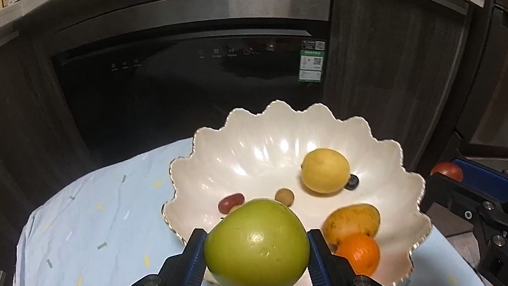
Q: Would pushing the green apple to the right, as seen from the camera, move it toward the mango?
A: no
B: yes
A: B
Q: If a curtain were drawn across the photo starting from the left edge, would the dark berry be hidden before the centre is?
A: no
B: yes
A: A
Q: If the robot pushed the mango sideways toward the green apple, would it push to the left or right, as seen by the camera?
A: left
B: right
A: A
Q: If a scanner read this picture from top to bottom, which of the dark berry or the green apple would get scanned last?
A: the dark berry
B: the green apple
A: B
